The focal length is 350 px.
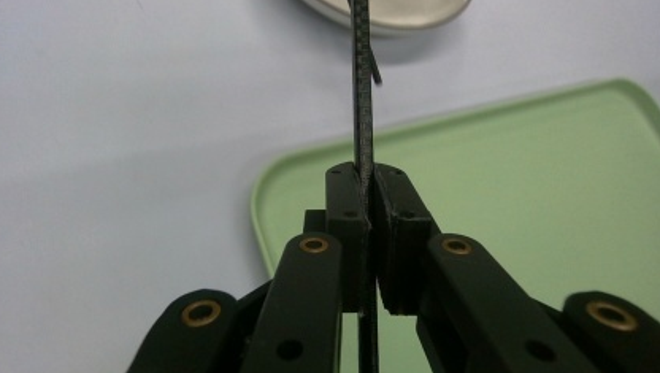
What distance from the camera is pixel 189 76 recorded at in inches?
8.42

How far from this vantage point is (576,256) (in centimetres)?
24.5

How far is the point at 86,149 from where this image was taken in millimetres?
182

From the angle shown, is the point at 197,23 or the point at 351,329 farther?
the point at 197,23

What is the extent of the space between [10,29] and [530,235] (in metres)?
0.347

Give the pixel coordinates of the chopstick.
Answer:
(360,100)

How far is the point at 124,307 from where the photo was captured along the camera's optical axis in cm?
16.3

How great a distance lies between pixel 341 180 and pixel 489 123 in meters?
0.207

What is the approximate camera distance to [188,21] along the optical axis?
0.227 m

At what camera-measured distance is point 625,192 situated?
28.1 cm

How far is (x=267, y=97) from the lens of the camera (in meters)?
0.224

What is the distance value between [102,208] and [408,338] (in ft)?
0.583

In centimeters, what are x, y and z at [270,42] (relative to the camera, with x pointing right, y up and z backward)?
(-4.2, 10.0, -23.9)

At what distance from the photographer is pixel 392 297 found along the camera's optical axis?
0.272 feet

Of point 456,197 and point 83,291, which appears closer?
point 83,291

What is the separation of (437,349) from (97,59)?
233 mm

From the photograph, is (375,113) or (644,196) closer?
(375,113)

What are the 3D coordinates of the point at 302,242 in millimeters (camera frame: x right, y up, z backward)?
(-6, -12, -74)
